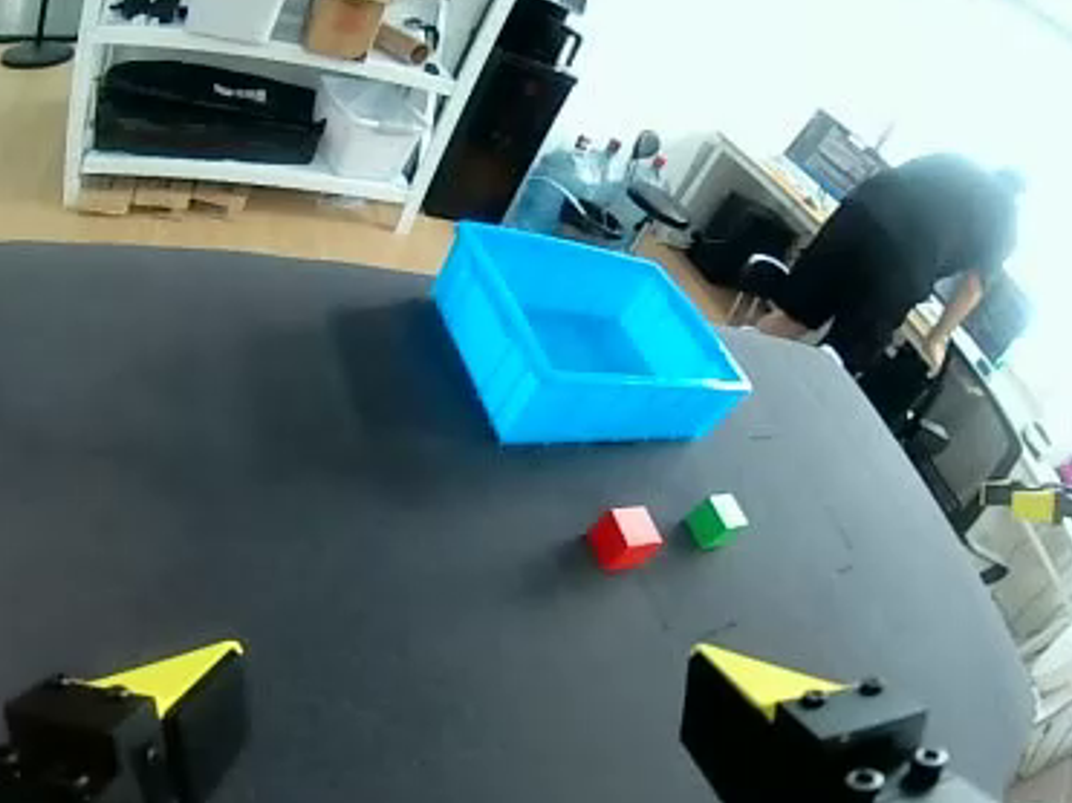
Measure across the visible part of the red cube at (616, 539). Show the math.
Real span ≈ 4.6 cm
Edge pixels: (589, 549), (658, 526)
Span in the image = √((658 - 589)² + (549 - 526)²) = 73 px
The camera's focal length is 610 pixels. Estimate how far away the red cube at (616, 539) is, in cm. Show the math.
Distance from the camera = focal length · real span / span in the image = 610 · 4.6 / 73 = 38.4 cm
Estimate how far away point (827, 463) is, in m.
0.609
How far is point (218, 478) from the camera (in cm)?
30.5
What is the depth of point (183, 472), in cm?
29.8
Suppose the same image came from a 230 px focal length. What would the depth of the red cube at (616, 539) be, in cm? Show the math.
Distance from the camera = focal length · real span / span in the image = 230 · 4.6 / 73 = 14.5 cm
